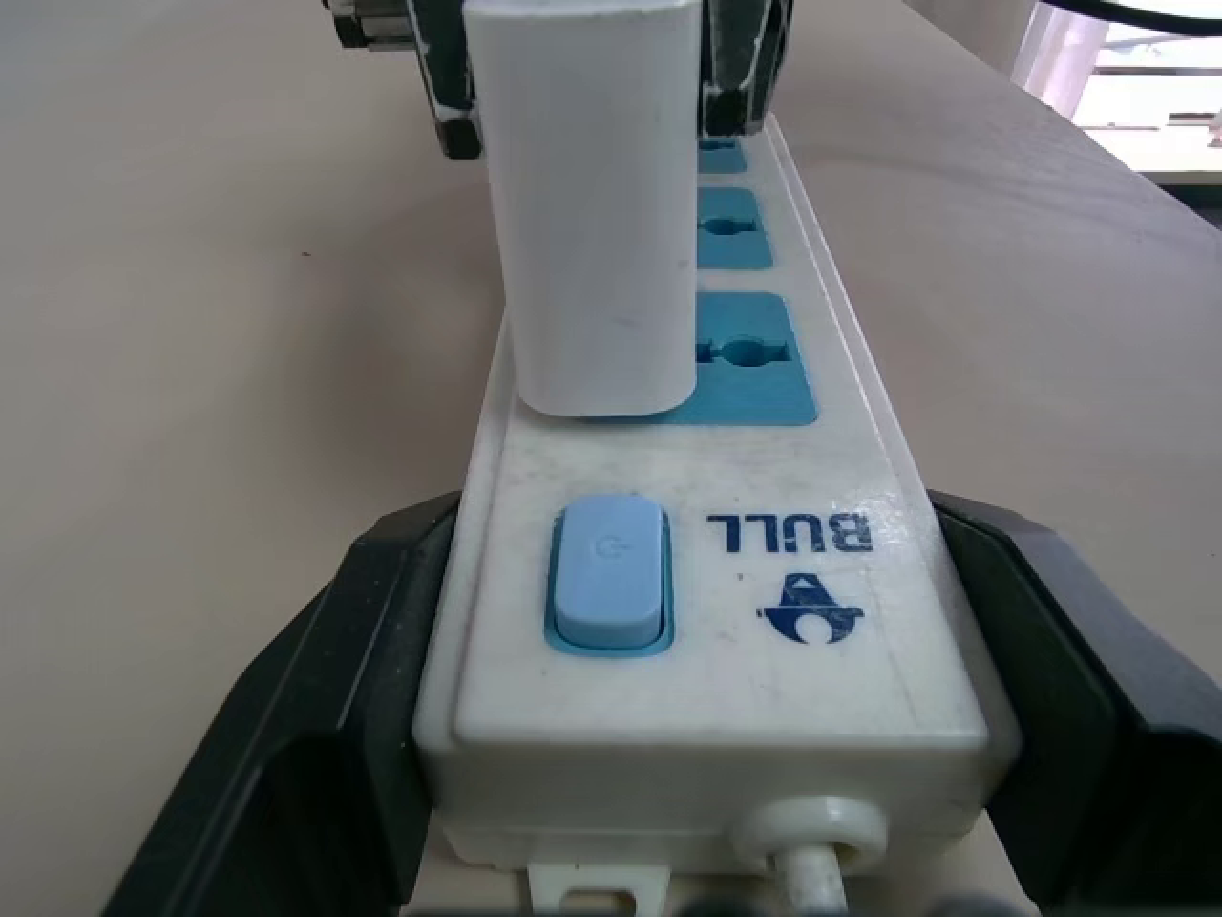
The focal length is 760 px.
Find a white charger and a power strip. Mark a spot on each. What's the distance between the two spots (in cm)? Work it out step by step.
White charger: pixel (583, 201), depth ≈ 7.6 cm
Power strip: pixel (724, 631), depth ≈ 7.6 cm
Difference in the image plane ≈ 4.6 cm
Depth difference = 7.6 − 7.6 = 0.0 cm
Total distance = √(difference in the image plane² + depth difference²) = √(4.6² + 0.0²) = 4.6 cm
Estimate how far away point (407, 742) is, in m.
0.069
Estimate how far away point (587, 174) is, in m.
0.073
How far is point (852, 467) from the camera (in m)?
0.093
